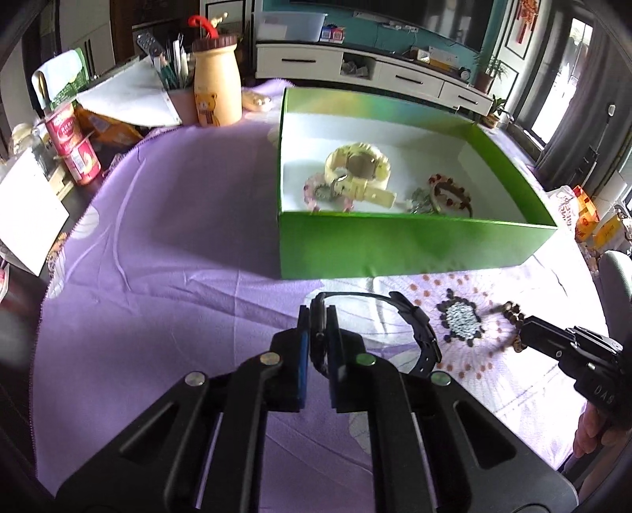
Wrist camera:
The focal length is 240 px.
please estimate depth for point 346,114 I'd say 10.5 in.
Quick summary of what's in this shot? A black gripper is holding a dark band over a table with a purple floral cloth, with a green-sided open box of bracelets and a pale watch behind it and a living room in the background.
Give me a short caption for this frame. Gripper with dark band near jewelry box
delta depth the cream watch @ 359,169 vs the black watch @ 414,327? Approximately 4.3 in.
the cream bear bottle @ 215,87 or the green box @ 395,244 nearer to camera Pretty sure it's the green box.
How much more remote from the camera is point 337,82 than the pen cup @ 177,98? About 48.0 in.
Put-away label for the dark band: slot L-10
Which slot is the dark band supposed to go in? Slot L-10
